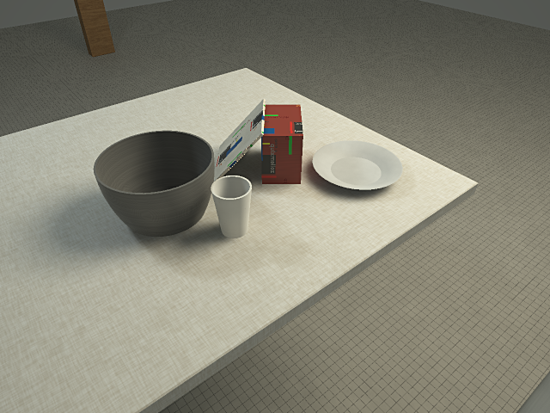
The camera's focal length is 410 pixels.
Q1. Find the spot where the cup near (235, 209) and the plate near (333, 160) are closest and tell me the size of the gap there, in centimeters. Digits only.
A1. 17.8

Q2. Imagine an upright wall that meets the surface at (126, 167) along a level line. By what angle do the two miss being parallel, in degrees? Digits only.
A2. 12

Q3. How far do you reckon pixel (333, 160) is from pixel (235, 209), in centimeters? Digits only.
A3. 31.1

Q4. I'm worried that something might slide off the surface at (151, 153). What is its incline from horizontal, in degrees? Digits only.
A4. 81

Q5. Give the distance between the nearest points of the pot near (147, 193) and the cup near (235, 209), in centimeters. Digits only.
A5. 1.2

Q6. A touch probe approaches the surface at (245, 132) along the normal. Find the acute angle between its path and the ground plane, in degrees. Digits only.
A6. 41

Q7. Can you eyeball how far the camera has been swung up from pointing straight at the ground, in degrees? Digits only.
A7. 51

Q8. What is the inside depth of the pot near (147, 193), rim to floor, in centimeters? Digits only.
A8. 10.7

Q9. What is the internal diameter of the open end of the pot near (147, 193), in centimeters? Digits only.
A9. 18.8

